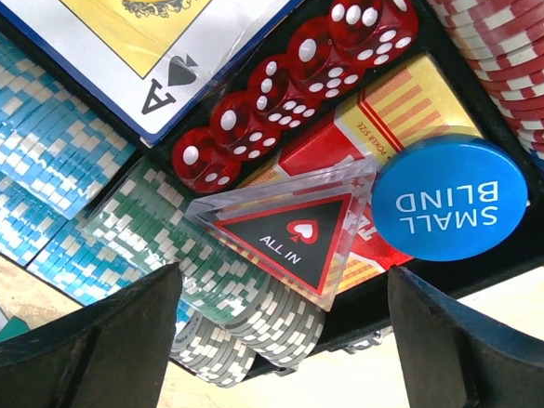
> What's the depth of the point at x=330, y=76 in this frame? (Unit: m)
About 0.113 metres.
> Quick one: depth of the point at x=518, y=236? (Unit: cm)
13.3 centimetres from the camera.
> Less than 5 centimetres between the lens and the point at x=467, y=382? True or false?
false
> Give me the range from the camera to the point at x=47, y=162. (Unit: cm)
The point at x=47, y=162 sits about 13.6 centimetres away.
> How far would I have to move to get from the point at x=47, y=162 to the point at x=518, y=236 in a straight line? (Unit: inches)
Roughly 6.4 inches in a straight line.
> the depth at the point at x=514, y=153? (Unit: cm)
About 12.0 centimetres.
